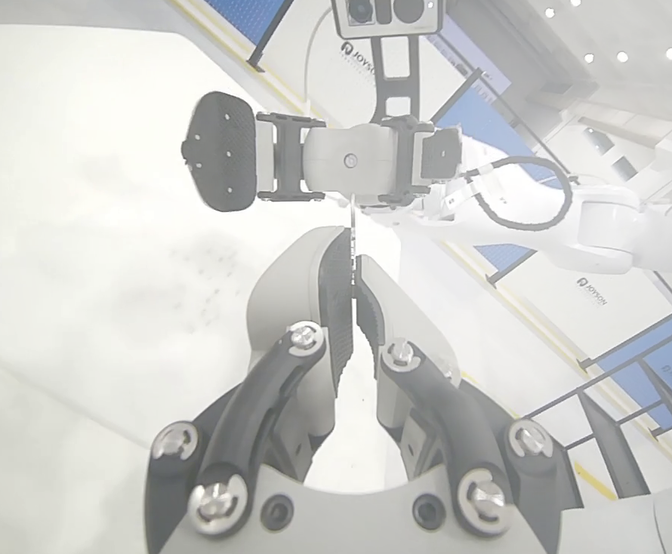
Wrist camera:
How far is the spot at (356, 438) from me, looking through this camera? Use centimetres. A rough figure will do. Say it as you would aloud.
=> Thirty-six centimetres
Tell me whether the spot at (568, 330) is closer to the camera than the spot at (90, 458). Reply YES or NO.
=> NO
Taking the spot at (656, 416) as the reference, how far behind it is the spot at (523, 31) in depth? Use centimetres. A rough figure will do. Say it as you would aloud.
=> One hundred twenty-nine centimetres
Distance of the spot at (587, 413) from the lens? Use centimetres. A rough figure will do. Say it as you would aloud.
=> One hundred seventy-six centimetres
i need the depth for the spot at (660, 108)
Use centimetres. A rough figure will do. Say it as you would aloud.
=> Four hundred thirty-three centimetres
